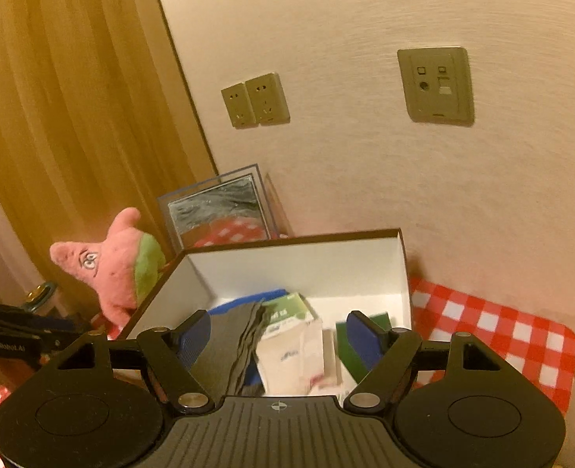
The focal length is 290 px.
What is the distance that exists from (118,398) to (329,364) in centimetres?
28.5

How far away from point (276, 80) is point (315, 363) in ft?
1.37

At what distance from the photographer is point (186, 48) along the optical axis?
541 millimetres

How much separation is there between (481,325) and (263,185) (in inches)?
17.84

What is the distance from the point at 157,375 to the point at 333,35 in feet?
1.34

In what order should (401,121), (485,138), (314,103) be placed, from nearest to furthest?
(485,138) < (401,121) < (314,103)

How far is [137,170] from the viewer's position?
58.3 centimetres

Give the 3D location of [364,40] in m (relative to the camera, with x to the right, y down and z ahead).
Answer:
(0.097, -0.240, 0.298)

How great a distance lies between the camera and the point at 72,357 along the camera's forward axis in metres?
0.06

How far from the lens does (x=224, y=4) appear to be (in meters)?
0.40

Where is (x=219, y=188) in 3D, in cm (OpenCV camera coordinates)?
(-13.3, -9.2, 56.5)

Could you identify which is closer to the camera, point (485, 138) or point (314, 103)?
point (485, 138)

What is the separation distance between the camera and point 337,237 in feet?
1.25

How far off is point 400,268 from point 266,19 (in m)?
0.42

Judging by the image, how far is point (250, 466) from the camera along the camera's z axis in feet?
0.12

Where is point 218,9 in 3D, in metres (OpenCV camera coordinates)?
(-0.124, -0.420, 0.416)

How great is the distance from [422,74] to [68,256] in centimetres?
66.1

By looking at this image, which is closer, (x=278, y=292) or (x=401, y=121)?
(x=401, y=121)

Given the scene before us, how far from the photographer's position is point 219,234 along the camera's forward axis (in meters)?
0.58

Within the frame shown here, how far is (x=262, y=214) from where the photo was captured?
0.58 metres

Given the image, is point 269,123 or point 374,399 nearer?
point 374,399

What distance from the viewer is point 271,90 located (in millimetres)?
449

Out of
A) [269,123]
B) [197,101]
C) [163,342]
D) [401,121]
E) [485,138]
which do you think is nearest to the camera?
[163,342]
